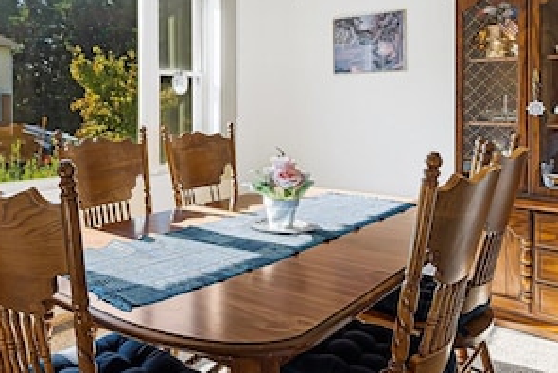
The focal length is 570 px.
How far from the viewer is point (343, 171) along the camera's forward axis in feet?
14.2

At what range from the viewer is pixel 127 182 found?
248cm

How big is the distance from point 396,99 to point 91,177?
7.90 feet

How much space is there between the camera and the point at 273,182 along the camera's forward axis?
2.09 metres

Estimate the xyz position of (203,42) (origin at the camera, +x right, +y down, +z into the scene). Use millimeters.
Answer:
(-587, -1109, 4249)

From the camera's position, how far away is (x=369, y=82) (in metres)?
4.14

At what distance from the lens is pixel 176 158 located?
271 centimetres

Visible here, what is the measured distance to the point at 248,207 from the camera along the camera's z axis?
2.63m

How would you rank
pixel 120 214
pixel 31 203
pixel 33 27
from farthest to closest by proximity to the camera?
pixel 33 27 > pixel 120 214 > pixel 31 203

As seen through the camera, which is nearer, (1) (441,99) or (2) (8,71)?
(2) (8,71)

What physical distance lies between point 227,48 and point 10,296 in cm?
341

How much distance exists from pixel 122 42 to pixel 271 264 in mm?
2371

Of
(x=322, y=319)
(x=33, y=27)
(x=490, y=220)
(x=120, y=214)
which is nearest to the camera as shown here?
(x=322, y=319)

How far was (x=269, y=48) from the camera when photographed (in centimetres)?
453

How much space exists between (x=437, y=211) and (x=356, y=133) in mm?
2878

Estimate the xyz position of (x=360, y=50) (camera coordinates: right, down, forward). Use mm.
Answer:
(562, -985, 4135)

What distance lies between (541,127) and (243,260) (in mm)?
2228

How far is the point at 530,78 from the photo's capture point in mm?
3273

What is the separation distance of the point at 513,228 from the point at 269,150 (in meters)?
1.92

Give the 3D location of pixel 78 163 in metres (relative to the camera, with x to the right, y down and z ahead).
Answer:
(-0.84, -0.09, 2.29)

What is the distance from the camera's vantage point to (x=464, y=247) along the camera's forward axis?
4.90ft

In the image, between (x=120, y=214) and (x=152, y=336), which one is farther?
(x=120, y=214)
